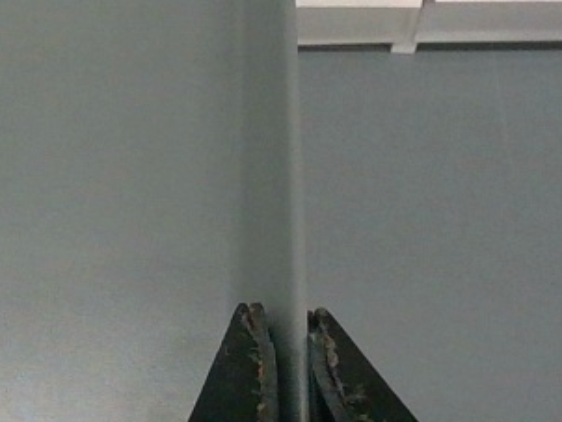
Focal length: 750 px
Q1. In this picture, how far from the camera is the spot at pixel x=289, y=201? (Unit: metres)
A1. 0.111m

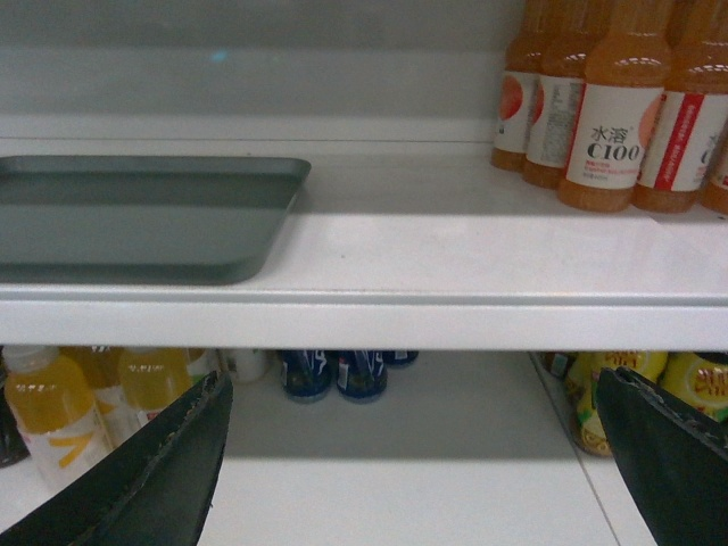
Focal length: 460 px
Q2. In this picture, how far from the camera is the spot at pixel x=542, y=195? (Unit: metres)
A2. 0.469m

